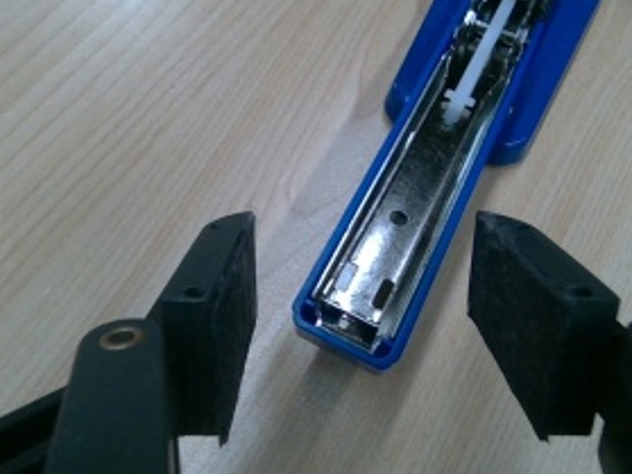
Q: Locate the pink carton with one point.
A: pink carton not found
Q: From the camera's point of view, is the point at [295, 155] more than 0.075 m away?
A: yep
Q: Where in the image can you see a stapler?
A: [422, 178]
